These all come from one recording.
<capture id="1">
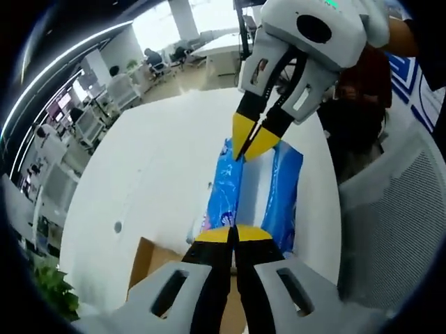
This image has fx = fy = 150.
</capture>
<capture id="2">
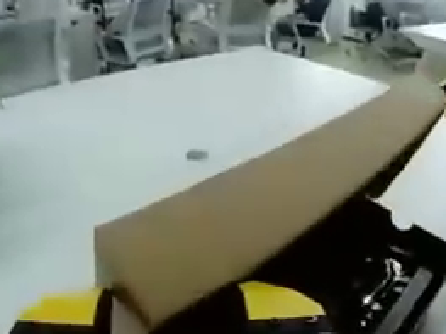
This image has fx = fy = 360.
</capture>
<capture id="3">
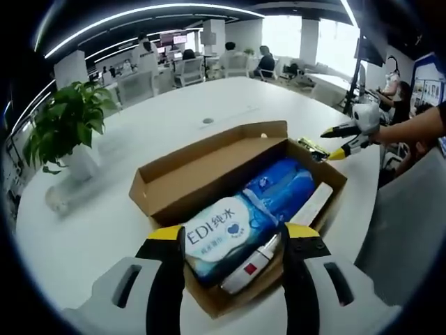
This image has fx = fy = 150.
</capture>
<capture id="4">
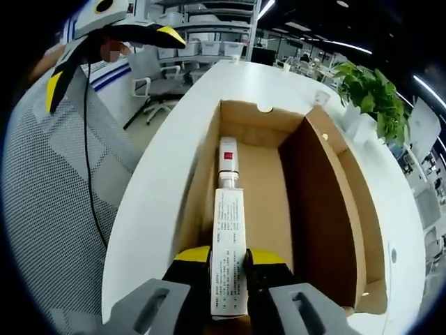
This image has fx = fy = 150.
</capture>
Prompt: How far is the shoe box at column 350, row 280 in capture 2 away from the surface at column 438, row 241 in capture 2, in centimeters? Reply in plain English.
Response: Measured point to point, the shoe box at column 350, row 280 in capture 2 and the surface at column 438, row 241 in capture 2 are 10.1 centimeters apart.

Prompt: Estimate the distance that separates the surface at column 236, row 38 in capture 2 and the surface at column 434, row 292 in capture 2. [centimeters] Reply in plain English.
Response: Measured in 3D, the distance from the surface at column 236, row 38 in capture 2 to the surface at column 434, row 292 in capture 2 is 291.3 centimeters.

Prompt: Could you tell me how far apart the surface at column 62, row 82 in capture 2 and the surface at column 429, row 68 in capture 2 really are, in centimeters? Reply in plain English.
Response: distance from the surface at column 62, row 82 in capture 2 to the surface at column 429, row 68 in capture 2 is roughly 233.8 centimeters

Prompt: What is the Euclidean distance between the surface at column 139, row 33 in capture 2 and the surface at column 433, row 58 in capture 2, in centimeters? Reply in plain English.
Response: Measured point to point, the surface at column 139, row 33 in capture 2 and the surface at column 433, row 58 in capture 2 are 227.4 centimeters apart.

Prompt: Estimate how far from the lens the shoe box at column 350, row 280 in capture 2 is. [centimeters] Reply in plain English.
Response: From where the picture was taken, the shoe box at column 350, row 280 in capture 2 is about 30.8 centimeters away.

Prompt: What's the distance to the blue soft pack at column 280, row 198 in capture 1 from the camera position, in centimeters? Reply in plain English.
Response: The distance between the camera and the blue soft pack at column 280, row 198 in capture 1 comes out to 12.6 centimeters.

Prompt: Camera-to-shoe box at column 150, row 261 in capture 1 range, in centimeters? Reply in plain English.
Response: The shoe box at column 150, row 261 in capture 1 sits 25.3 centimeters from the camera.

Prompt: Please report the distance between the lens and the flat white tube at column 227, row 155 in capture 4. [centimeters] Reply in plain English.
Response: The flat white tube at column 227, row 155 in capture 4 has a depth from the camera of 22.2 centimeters.

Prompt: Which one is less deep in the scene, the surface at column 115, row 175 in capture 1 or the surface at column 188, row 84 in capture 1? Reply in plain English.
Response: Measured from the camera, the closer of the surface at column 115, row 175 in capture 1 and the surface at column 188, row 84 in capture 1 is the surface at column 115, row 175 in capture 1.

